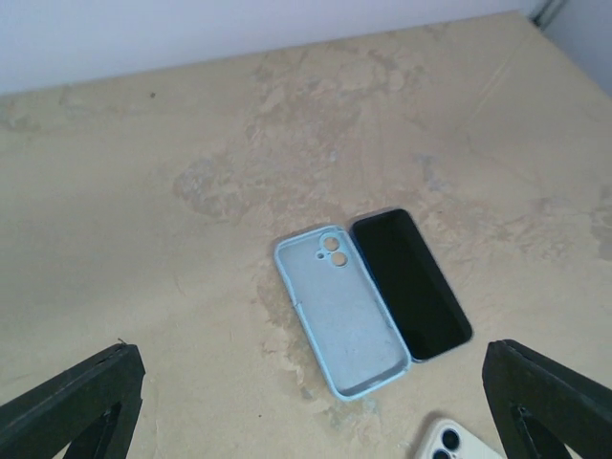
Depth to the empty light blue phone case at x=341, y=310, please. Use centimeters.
Roughly 34.9 centimetres.
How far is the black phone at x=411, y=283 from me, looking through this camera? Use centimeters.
36.8 centimetres from the camera.
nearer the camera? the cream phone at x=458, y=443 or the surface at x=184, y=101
Pretty sure it's the cream phone at x=458, y=443.
